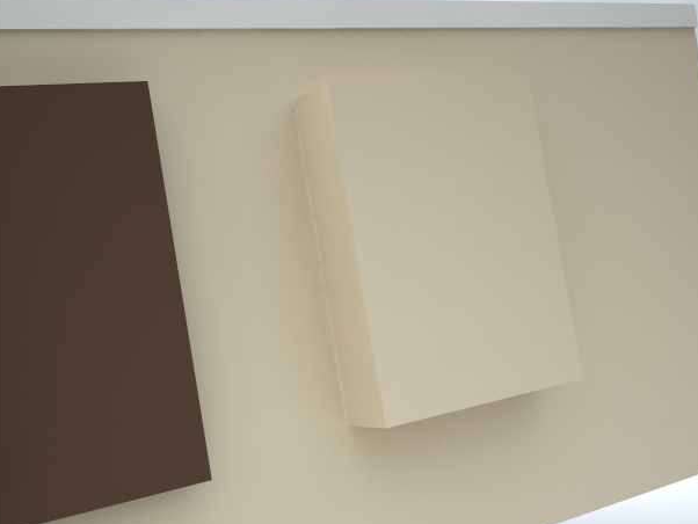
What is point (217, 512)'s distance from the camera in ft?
12.5

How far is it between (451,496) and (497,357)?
2.11 feet

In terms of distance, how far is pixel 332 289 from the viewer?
13.6ft

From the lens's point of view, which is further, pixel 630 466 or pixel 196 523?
pixel 630 466

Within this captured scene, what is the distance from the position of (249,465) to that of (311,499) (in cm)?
30

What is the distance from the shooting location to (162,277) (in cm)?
368

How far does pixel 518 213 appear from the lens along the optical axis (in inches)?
174

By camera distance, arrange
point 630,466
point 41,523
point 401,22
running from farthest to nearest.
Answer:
point 630,466 → point 401,22 → point 41,523

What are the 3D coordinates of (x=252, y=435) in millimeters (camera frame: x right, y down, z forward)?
(-372, 665, 3935)

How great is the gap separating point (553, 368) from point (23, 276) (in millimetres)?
2250

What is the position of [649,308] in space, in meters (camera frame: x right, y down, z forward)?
(1.49, 0.23, 5.19)

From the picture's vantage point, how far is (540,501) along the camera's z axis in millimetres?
4665

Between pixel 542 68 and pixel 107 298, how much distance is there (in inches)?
99.1

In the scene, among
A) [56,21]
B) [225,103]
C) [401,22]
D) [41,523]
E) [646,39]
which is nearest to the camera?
[41,523]

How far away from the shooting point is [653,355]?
203 inches

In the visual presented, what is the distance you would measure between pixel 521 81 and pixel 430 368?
1357 mm

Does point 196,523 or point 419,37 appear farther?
point 419,37

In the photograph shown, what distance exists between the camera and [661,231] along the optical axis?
5.31 metres

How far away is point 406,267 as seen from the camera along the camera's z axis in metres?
4.08

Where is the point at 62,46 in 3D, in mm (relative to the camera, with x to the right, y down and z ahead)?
(-1051, -788, 3708)

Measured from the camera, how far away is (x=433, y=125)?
4.23 metres

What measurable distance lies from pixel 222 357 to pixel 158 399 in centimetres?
37

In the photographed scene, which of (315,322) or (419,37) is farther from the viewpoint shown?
(419,37)
